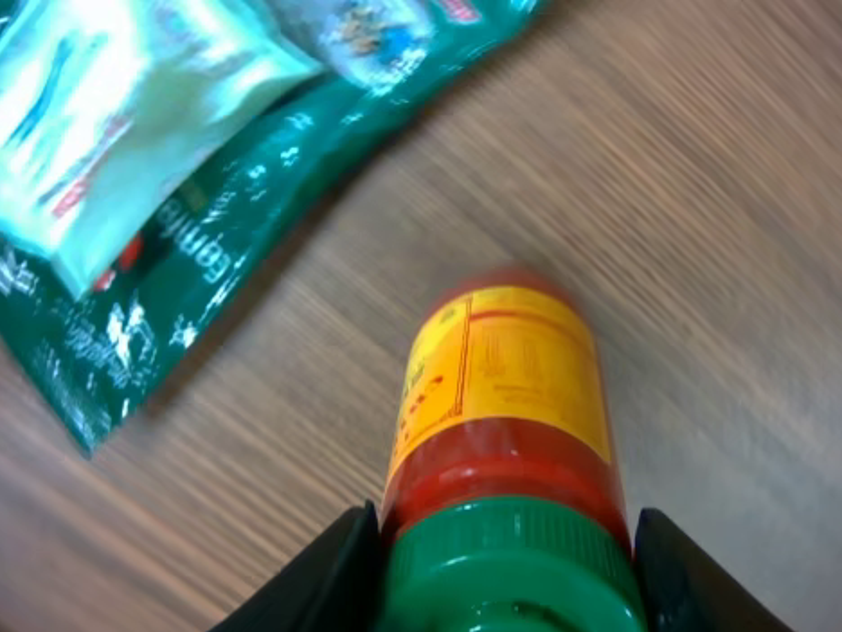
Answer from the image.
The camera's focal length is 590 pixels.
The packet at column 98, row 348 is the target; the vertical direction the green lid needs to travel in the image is up.
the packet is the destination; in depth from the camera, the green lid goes farther
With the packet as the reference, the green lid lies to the right in the picture.
